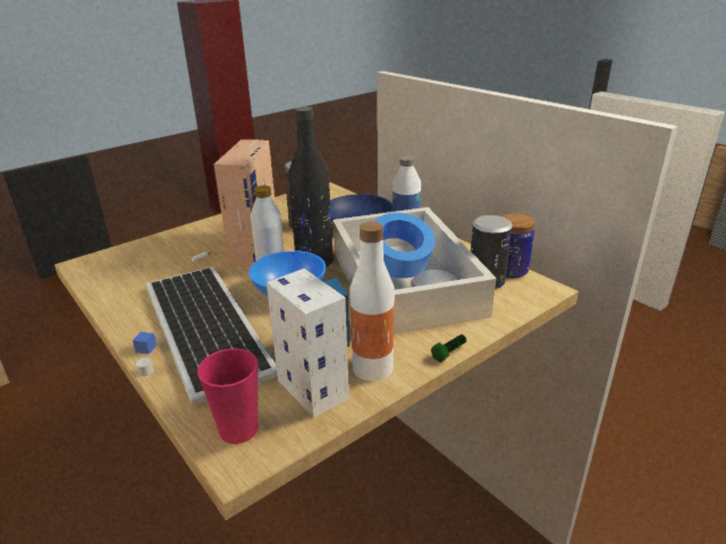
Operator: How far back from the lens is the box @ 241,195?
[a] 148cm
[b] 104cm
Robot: [b] 104cm
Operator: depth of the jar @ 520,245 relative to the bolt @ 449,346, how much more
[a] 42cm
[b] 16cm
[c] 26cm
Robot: [b] 16cm
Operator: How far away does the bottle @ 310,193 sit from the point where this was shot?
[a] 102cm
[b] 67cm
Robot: [a] 102cm
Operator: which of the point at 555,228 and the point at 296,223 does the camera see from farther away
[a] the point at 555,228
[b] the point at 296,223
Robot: [a] the point at 555,228
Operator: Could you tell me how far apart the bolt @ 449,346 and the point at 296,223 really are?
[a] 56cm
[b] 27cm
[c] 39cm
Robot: [c] 39cm
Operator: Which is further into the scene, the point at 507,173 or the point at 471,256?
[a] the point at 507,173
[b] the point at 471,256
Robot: [a] the point at 507,173
